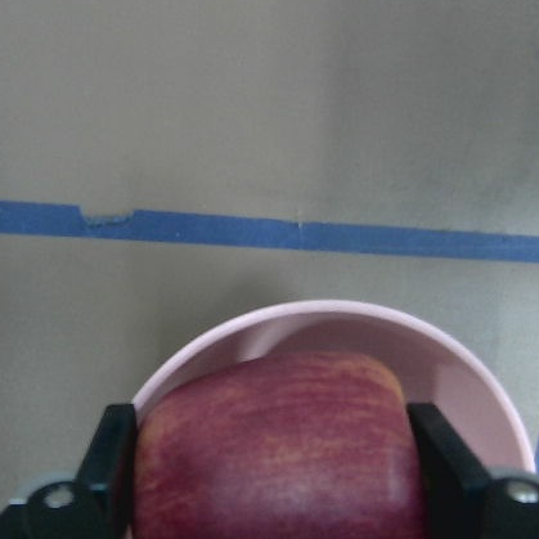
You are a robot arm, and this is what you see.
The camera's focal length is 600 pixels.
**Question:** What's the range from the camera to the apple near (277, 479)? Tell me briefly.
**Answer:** Maybe 0.121 meters.

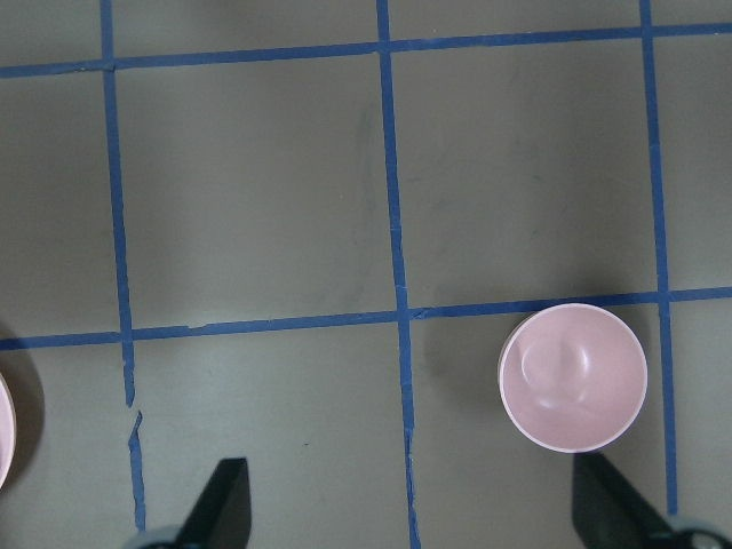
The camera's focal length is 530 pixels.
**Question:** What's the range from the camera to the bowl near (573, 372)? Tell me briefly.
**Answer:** Maybe 0.468 meters.

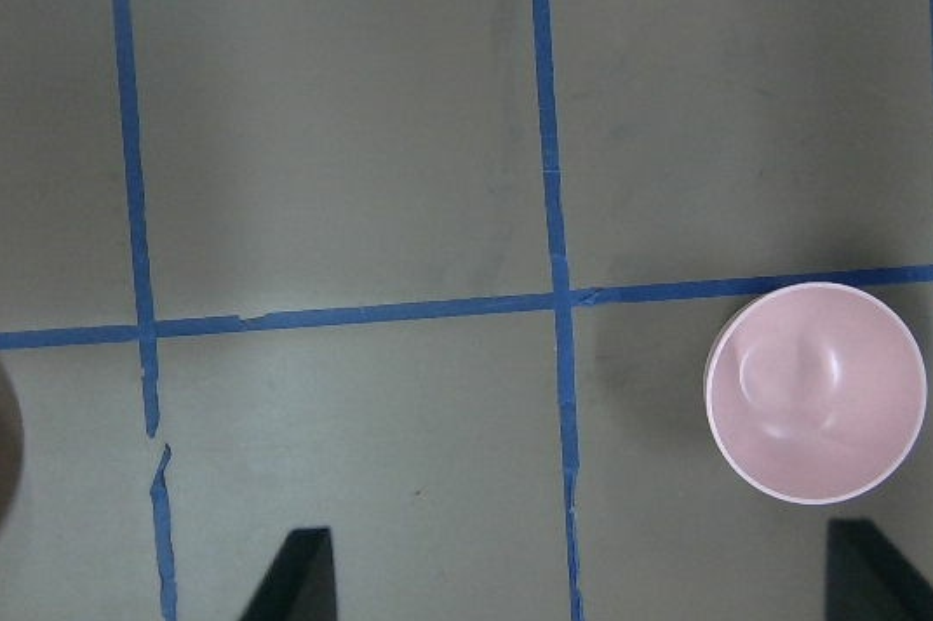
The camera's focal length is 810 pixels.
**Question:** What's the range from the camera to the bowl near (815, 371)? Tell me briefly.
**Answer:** Maybe 0.476 meters.

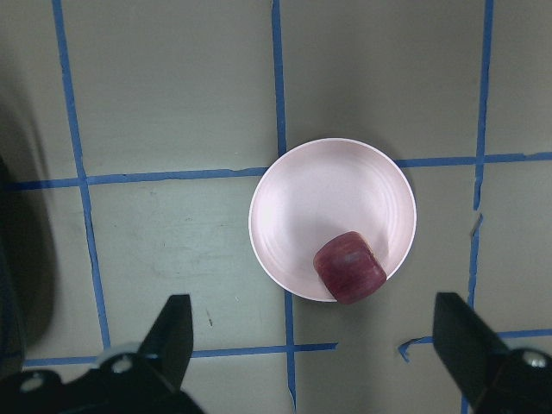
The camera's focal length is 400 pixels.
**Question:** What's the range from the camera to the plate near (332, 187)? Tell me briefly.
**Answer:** Maybe 0.484 meters.

